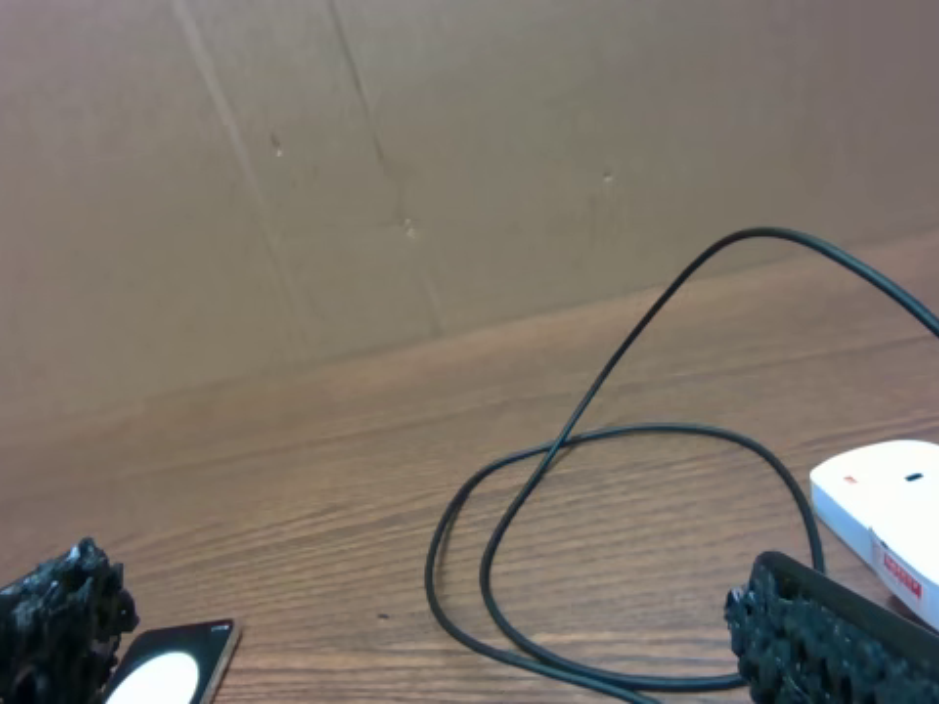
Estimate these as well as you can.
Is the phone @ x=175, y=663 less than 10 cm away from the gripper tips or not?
no

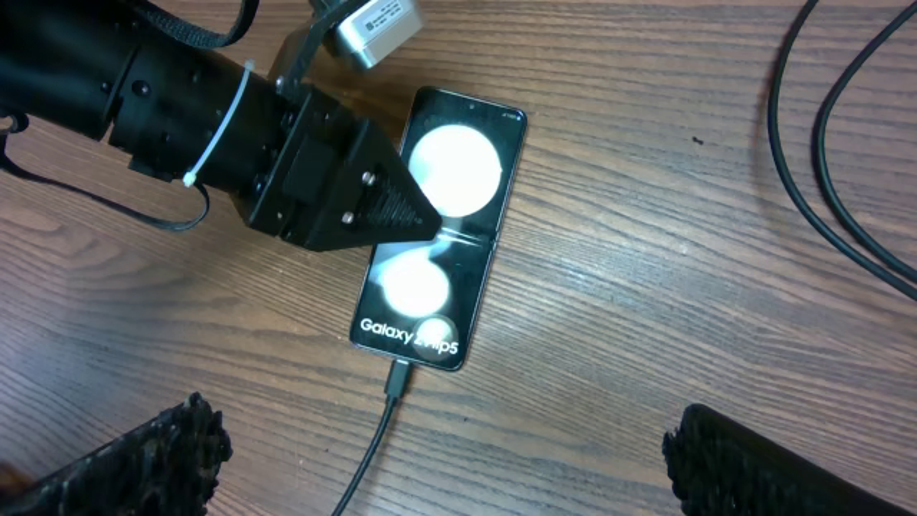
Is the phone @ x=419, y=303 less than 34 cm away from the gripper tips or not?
yes

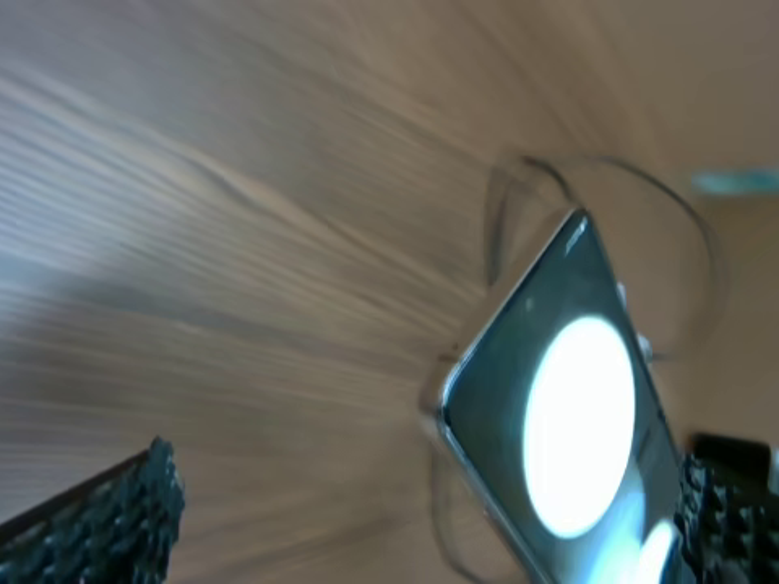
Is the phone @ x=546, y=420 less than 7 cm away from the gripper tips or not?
yes

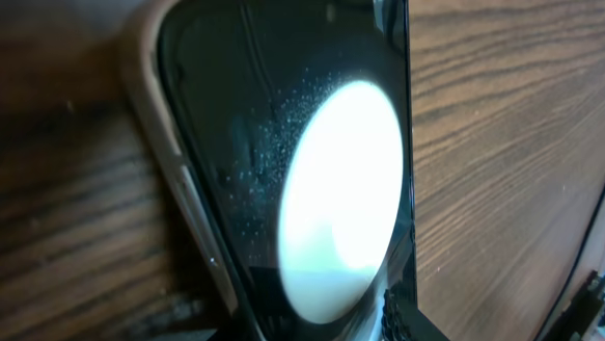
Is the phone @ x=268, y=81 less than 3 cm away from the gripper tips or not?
no

